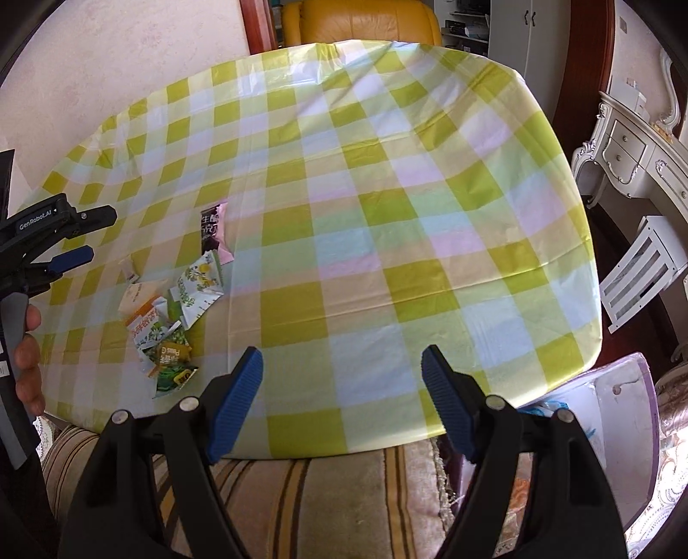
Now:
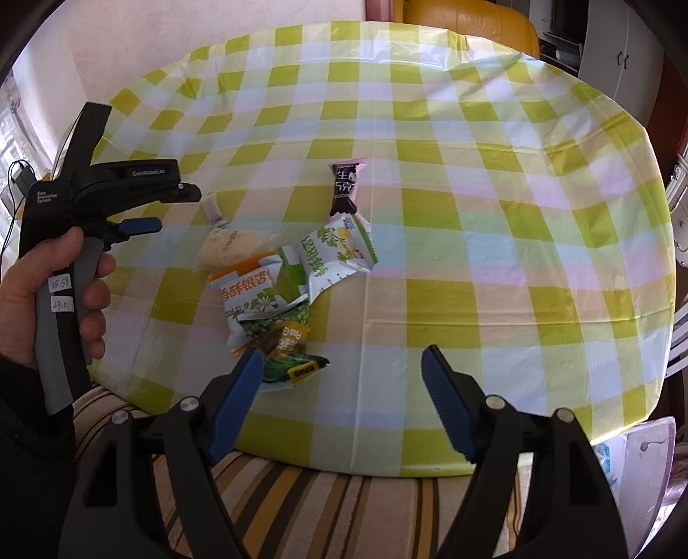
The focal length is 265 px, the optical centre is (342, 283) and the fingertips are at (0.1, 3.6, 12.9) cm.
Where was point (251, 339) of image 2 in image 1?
[152, 361]
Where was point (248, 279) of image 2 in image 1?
[145, 318]
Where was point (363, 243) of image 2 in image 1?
[217, 272]
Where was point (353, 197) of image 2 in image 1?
[220, 233]
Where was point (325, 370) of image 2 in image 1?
[197, 374]
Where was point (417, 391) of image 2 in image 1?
[273, 383]
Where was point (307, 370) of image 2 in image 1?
[186, 377]
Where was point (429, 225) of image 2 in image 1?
[283, 239]
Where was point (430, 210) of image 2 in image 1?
[286, 226]
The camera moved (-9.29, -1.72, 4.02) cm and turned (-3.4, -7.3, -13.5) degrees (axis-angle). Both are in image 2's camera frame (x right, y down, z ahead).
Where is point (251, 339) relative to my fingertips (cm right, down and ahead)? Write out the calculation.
Match in image 1: (152, 361)
Lens distortion: too large to triangulate
Depth by eye ≈ 16.9 cm
Right of the camera ≈ -6.2 cm
Down from the camera ≈ 3.8 cm
Offset = (right, down, depth) − fingertips = (-6.2, 3.8, 16.9) − (0.1, 3.6, 12.9) = (-6.3, 0.2, 4.0) cm
If I closed now, would that point be between the fingertips? no
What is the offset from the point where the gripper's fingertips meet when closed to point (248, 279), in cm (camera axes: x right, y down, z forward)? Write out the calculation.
Match in image 1: (145, 318)
Lens distortion: too large to triangulate
Depth by eye ≈ 17.6 cm
Right of the camera ≈ -6.6 cm
Down from the camera ≈ -0.3 cm
Offset = (right, down, depth) − fingertips = (-6.6, -0.3, 17.6) − (0.1, 3.6, 12.9) = (-6.7, -3.9, 4.7) cm
If I closed now, would that point be between the fingertips? no
